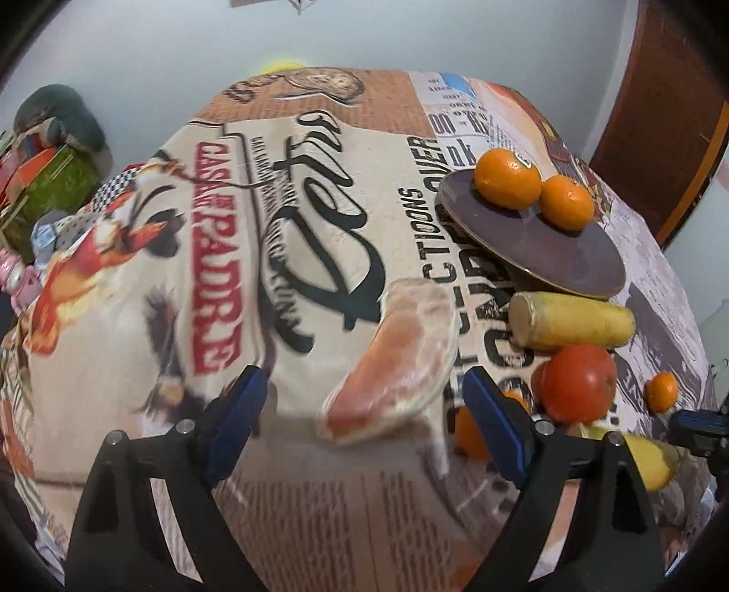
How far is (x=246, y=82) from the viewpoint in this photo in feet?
0.993

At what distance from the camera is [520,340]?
0.148 meters

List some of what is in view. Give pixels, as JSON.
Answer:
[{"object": "brown wooden door", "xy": [674, 109]}]

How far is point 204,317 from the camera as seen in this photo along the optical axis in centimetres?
15.0

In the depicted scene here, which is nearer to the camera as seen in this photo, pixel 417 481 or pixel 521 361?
pixel 417 481

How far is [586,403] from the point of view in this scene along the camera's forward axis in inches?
3.97

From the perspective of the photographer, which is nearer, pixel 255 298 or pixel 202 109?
pixel 255 298

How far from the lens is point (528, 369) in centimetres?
14.4

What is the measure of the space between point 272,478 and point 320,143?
270 mm

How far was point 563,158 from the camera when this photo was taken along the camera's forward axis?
31.6 centimetres

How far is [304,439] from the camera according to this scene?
12.1cm

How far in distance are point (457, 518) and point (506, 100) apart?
0.573 metres

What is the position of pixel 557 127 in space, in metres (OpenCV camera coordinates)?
(1.277, -1.105, 1.288)

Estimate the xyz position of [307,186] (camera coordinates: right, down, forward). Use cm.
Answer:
(-4.6, -8.5, 20.7)

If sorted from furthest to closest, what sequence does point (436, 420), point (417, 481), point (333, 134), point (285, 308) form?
point (333, 134) > point (285, 308) > point (436, 420) > point (417, 481)

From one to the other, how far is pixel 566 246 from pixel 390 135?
0.784 ft

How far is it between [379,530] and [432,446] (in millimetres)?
50

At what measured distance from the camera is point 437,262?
0.187 meters
